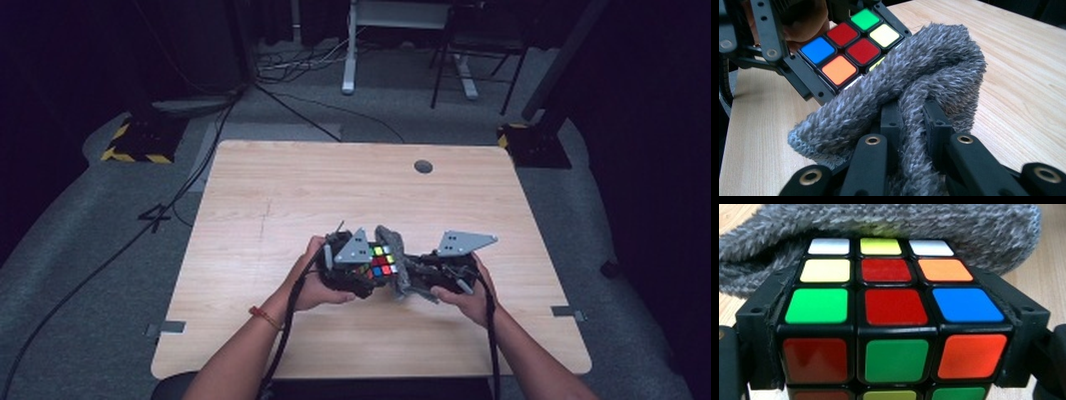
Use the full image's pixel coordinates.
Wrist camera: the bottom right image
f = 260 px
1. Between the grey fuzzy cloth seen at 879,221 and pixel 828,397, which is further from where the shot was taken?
The grey fuzzy cloth seen at 879,221.
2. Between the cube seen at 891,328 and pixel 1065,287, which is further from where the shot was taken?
Pixel 1065,287.
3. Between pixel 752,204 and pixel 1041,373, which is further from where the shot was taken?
Pixel 752,204.
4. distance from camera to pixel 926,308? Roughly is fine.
72 mm.
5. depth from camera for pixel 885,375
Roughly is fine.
72 mm.
